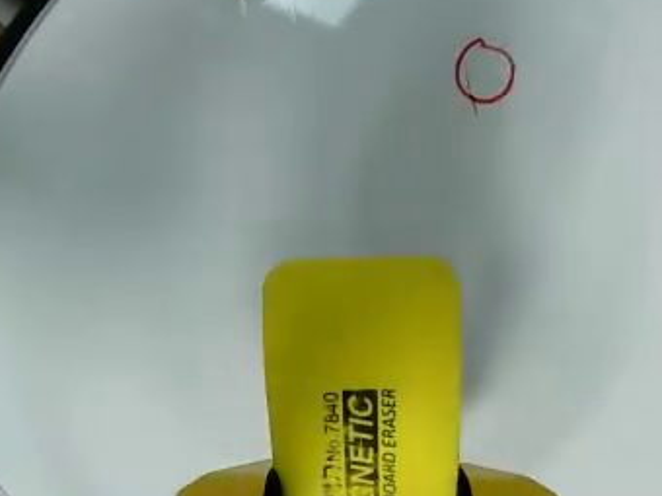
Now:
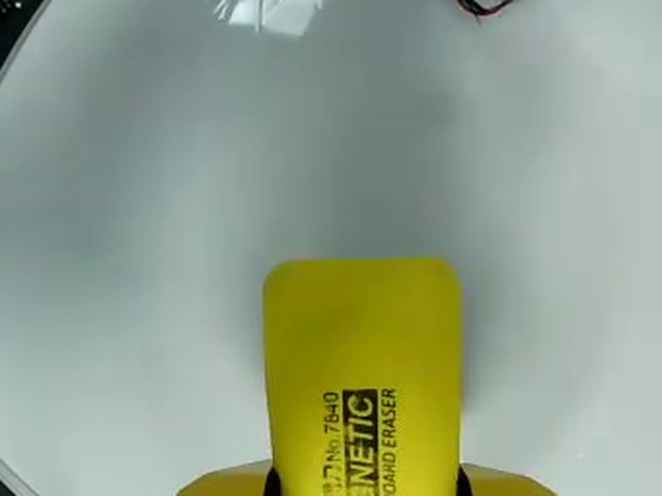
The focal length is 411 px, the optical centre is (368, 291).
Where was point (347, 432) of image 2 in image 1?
moved
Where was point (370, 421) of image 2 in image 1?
moved
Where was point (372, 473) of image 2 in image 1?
moved
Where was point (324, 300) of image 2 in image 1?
moved
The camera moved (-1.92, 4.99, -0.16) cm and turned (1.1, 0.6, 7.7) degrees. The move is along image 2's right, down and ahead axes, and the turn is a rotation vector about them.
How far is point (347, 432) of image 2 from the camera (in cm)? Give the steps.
In image 1: it moved, so can't triangulate
Estimated depth ≈ 9.3 cm
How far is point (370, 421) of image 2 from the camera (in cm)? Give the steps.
In image 1: it moved, so can't triangulate
Estimated depth ≈ 9.3 cm
